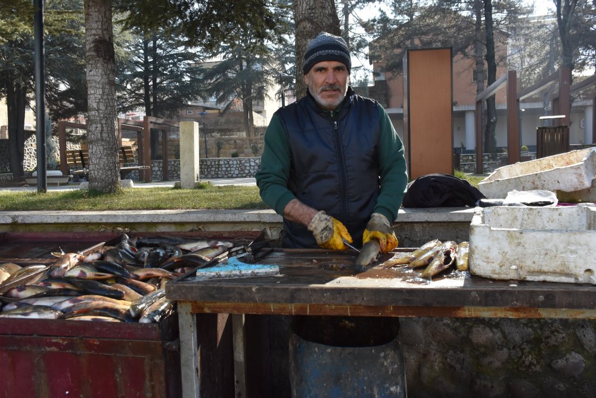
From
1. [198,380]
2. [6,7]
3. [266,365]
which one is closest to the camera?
[198,380]

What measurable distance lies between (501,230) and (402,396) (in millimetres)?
1111

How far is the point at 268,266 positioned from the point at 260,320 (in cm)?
128

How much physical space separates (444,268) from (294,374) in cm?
103

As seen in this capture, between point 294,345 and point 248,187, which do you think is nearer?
point 294,345

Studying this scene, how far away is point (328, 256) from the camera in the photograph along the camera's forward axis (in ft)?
9.66

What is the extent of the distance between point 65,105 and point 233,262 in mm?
30493

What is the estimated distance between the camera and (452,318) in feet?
13.6

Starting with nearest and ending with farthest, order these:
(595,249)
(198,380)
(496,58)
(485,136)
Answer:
(595,249) < (198,380) < (485,136) < (496,58)

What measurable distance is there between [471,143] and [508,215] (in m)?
36.4

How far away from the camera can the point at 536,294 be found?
2.04 meters

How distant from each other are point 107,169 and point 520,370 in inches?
270

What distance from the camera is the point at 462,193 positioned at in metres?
4.98

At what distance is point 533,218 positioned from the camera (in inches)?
110

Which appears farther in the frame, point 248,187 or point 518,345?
point 248,187

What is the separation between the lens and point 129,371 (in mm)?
2572

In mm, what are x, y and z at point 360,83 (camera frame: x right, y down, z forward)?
(5127, -9468, 39906)

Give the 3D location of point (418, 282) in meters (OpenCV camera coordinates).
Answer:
(0.56, 0.39, 2.26)

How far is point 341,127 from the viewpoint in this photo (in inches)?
120

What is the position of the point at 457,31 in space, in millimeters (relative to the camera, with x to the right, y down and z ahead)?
(10056, -10526, 30578)

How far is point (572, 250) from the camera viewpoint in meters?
2.11

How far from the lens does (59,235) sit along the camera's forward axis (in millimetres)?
4996

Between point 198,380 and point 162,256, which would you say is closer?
point 198,380
